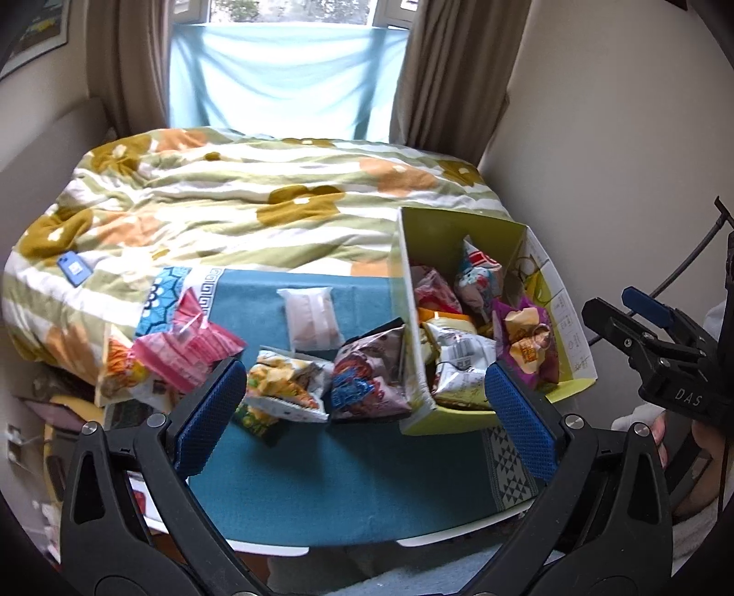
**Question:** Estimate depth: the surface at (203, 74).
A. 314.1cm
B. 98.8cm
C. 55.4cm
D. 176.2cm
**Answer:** B

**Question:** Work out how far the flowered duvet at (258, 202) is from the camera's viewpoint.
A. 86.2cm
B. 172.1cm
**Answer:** A

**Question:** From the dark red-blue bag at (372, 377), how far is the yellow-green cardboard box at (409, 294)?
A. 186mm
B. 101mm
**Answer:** B

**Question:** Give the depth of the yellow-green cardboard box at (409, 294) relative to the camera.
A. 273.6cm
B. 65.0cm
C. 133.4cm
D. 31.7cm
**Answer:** D

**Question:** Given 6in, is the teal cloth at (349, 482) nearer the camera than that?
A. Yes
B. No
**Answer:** B

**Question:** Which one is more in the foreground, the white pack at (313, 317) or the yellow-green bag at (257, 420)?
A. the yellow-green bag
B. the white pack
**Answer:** A

